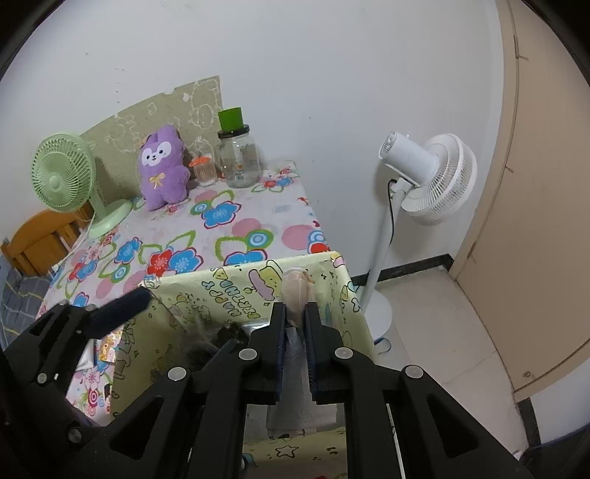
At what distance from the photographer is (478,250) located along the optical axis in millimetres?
863

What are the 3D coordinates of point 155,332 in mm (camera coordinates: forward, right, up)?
(183, -135, -78)

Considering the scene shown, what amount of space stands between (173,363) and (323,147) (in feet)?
2.10

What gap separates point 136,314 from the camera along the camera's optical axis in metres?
0.13

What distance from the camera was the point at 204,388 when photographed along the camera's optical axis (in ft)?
0.21

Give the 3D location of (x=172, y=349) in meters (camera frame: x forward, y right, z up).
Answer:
(0.201, -0.129, -0.103)

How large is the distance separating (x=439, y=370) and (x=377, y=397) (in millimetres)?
1067

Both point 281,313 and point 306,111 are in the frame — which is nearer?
point 281,313

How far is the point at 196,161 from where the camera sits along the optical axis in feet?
1.60

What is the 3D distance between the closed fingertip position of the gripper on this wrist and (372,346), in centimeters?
5.5

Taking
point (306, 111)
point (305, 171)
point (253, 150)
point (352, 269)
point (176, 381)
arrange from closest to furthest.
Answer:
1. point (176, 381)
2. point (253, 150)
3. point (306, 111)
4. point (305, 171)
5. point (352, 269)

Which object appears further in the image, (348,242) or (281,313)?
(348,242)

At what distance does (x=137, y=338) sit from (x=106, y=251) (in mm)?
397

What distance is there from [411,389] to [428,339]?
3.584ft

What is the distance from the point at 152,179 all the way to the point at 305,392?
0.56m

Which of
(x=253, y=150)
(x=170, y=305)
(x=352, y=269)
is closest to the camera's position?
(x=170, y=305)

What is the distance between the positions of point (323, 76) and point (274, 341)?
64.2 centimetres

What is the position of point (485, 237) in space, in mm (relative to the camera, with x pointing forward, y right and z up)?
(803, 922, 73)

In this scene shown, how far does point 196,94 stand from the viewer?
45.0cm

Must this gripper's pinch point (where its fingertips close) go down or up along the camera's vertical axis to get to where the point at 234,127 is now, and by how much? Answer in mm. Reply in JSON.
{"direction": "up", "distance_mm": 304}

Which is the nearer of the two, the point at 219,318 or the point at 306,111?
the point at 219,318

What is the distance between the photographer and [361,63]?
1.464ft

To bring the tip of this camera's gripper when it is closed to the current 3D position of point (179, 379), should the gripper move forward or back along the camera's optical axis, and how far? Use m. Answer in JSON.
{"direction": "back", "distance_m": 0.068}

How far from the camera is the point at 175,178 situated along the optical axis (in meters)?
0.48

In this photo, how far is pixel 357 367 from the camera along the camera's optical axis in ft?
0.23

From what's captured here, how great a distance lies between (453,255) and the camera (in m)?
1.07

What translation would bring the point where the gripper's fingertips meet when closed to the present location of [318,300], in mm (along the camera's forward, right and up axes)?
(103, 25, -14)
